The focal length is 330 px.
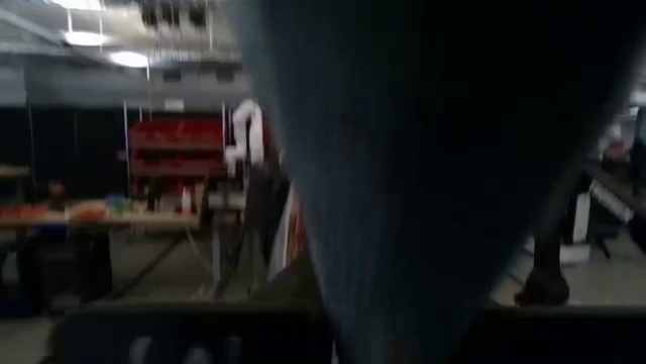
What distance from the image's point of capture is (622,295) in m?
2.80

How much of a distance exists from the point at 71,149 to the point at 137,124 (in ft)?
2.37

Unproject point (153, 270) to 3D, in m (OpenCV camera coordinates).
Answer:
(-1.669, 0.831, 3.166)

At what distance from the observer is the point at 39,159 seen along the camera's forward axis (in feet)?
11.51

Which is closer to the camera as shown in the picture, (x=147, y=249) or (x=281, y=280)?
(x=281, y=280)

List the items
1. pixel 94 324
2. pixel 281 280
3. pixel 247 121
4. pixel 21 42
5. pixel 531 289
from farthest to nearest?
pixel 21 42 > pixel 247 121 > pixel 531 289 > pixel 281 280 > pixel 94 324

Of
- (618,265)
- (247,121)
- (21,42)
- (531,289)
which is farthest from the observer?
(21,42)

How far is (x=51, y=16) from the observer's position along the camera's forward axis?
3.96 m

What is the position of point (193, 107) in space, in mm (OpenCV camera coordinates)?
(-1774, -1039, 4382)

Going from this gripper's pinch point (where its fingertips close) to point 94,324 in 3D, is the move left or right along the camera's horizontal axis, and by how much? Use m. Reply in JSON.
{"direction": "left", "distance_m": 0.035}

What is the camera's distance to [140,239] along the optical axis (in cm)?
403.3

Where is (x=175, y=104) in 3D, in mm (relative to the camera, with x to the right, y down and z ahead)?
(-2009, -1075, 4356)

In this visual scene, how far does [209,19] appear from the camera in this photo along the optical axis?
4.35 metres

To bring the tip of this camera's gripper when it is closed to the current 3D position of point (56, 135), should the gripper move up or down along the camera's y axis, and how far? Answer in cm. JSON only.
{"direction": "up", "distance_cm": 56.3}

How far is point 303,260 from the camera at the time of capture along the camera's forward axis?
78 millimetres

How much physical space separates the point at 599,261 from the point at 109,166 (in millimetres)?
5516

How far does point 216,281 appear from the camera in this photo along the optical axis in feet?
9.62

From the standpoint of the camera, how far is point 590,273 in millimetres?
3229

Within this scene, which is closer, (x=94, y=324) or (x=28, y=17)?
(x=94, y=324)

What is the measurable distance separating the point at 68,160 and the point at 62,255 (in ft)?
5.21

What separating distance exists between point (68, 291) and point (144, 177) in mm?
1504

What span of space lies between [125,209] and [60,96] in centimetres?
255.2

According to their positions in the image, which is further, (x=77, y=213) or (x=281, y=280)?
(x=77, y=213)

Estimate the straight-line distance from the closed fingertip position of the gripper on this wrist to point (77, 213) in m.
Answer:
3.25

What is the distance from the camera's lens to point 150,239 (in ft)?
13.27

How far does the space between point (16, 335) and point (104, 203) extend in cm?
110.0

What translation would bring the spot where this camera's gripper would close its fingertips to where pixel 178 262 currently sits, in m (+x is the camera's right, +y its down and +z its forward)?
(-1.529, 0.778, 3.253)
